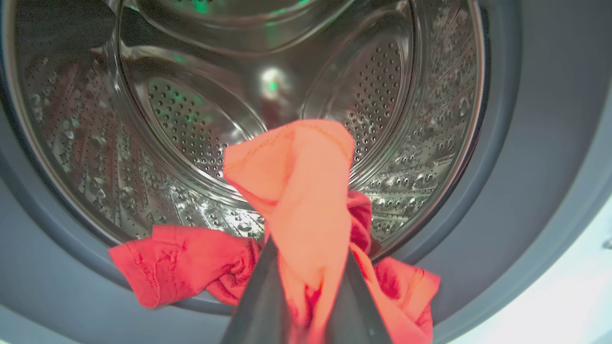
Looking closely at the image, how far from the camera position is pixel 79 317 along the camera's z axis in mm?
159

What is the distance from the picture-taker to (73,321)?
155 millimetres

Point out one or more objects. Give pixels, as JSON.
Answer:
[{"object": "clothes", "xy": [296, 191]}, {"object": "steel drum", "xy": [191, 119]}]
